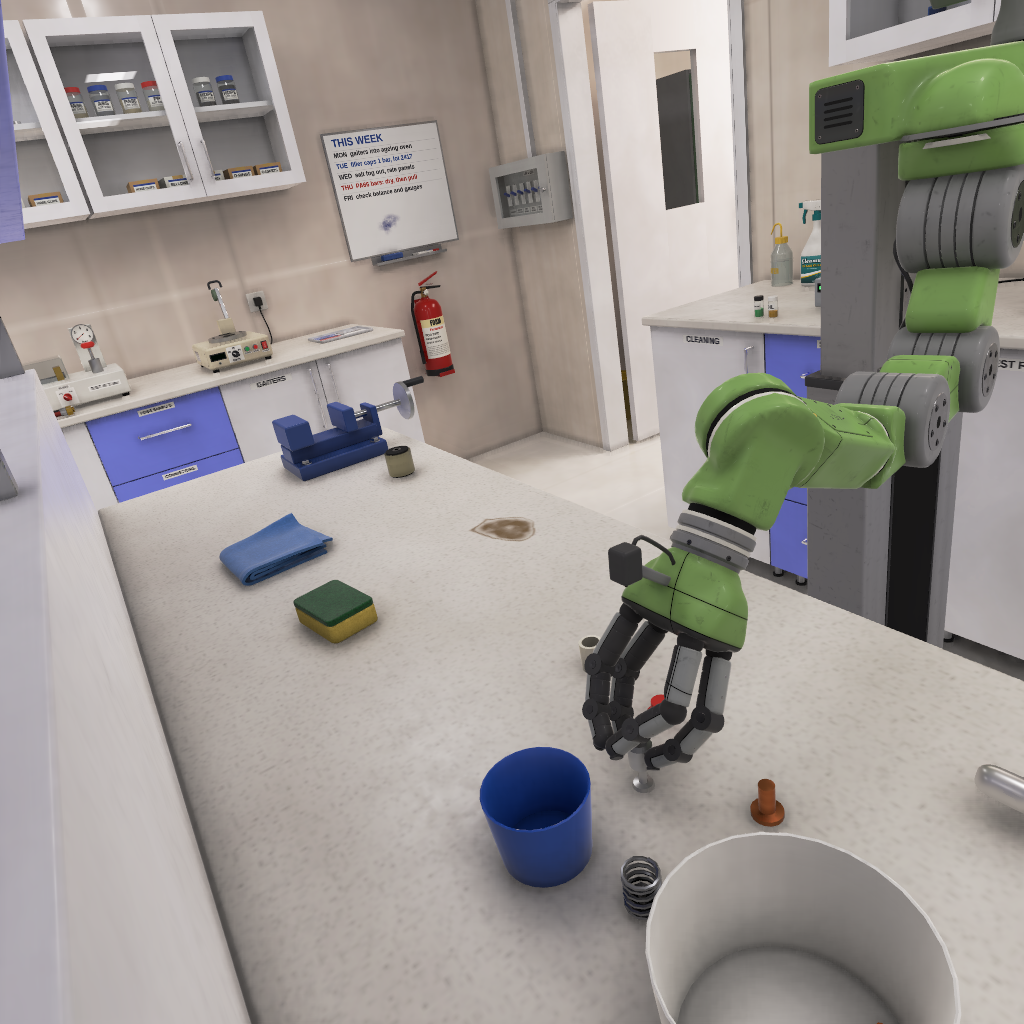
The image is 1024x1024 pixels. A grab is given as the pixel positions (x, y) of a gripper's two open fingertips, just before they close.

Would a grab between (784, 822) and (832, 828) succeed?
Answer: No

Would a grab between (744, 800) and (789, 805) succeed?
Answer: Yes

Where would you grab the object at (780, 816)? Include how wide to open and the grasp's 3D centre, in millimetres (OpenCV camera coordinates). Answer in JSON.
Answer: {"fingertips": [[742, 805], [792, 810]], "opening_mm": 34, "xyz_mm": [186, 217, 526]}

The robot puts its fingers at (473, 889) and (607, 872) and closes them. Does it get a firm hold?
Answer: No

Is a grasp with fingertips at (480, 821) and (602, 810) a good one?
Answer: Yes

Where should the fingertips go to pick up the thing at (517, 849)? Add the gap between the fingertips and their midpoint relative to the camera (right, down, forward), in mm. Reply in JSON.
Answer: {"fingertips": [[480, 831], [601, 804]], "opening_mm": 90, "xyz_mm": [21, 222, 523]}

